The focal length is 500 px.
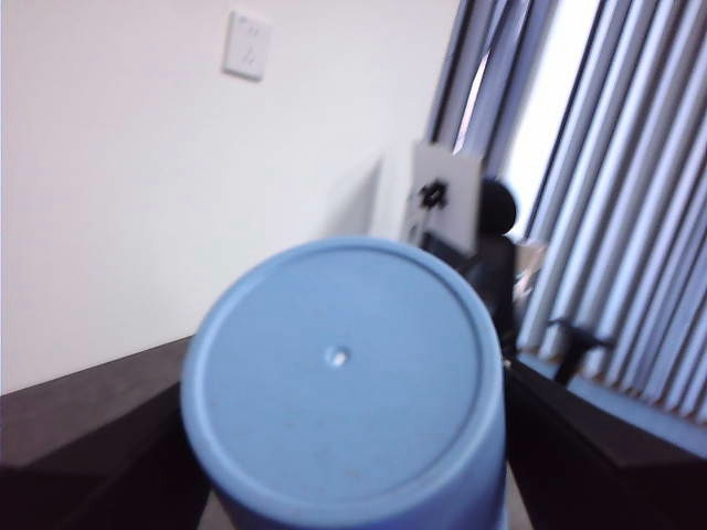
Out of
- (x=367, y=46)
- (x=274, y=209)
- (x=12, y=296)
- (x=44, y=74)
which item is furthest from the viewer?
(x=367, y=46)

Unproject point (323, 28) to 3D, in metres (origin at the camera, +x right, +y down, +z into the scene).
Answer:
(-0.072, -0.444, 0.941)

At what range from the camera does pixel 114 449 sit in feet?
0.27

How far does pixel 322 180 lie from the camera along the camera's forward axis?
1129 millimetres

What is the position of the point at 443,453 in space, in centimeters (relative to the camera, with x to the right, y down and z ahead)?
(1.3, 2.9, 7.8)

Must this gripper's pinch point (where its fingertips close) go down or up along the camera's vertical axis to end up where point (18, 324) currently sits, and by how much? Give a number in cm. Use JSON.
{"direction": "down", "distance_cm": 4.9}

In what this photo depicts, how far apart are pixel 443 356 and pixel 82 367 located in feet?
2.66

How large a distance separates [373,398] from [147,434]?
40 millimetres

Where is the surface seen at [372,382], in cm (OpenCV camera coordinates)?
(0.2, 2.0, 8.6)

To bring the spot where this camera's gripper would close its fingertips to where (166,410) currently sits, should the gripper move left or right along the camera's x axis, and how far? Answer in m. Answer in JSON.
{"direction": "left", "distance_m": 0.038}

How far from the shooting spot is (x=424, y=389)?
0.279 feet

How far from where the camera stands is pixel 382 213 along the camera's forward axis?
1.47m

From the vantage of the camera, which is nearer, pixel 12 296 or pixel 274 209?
pixel 12 296

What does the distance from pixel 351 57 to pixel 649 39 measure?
2184mm

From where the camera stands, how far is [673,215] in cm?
267.2

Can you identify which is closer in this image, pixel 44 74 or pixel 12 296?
pixel 44 74

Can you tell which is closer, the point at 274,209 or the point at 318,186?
the point at 274,209

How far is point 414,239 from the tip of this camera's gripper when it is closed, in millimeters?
1309

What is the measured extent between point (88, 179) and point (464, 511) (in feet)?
2.30

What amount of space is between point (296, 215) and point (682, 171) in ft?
7.78

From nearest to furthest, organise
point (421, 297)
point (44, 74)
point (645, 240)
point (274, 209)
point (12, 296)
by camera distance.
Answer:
1. point (421, 297)
2. point (44, 74)
3. point (12, 296)
4. point (274, 209)
5. point (645, 240)

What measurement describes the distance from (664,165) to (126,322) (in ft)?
9.01

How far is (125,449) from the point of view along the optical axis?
3.27 inches

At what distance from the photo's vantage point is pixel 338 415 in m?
0.08

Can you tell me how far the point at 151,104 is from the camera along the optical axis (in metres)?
0.69

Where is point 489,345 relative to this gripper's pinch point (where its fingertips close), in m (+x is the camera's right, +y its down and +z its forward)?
(0.023, -0.013, -0.044)

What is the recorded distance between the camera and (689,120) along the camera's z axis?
2.52 meters
